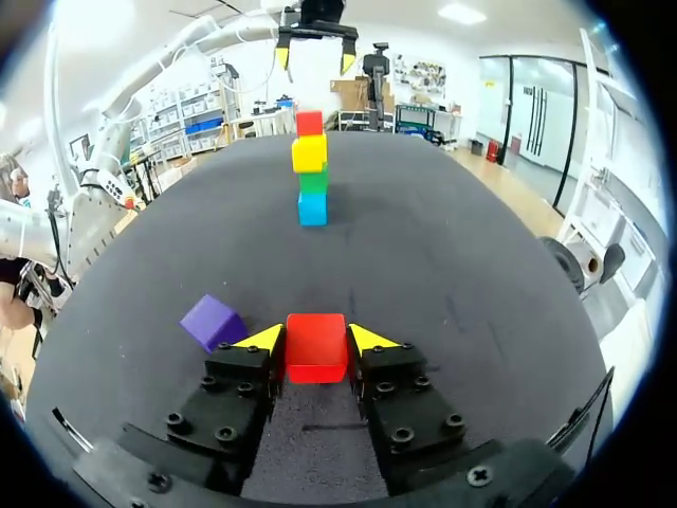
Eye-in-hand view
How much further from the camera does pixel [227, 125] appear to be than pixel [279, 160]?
Pixel [227, 125] is 3.16 meters farther back.

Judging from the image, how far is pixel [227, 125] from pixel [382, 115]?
Around 3.02 meters.

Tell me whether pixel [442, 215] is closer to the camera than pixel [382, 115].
Yep

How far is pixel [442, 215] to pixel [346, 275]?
Somewhere around 0.17 meters.

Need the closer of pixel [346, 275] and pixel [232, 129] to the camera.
Pixel [346, 275].

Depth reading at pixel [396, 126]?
3.48 meters or so.

